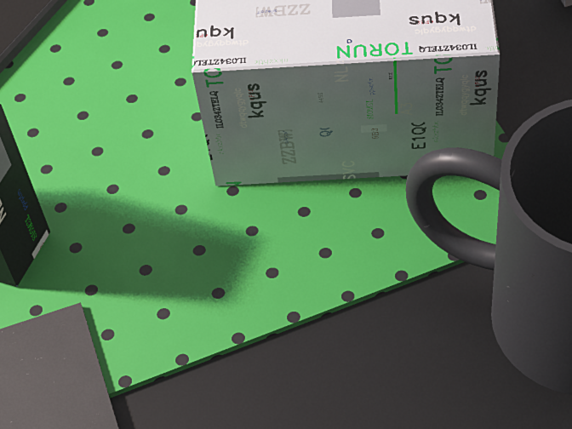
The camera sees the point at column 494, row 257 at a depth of 49 cm.
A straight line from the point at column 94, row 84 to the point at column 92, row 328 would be 13 cm long.
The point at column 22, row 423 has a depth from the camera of 49 cm.
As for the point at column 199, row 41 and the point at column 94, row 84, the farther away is the point at column 94, row 84.
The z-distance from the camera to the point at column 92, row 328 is 51 cm.
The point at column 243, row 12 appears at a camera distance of 51 cm.
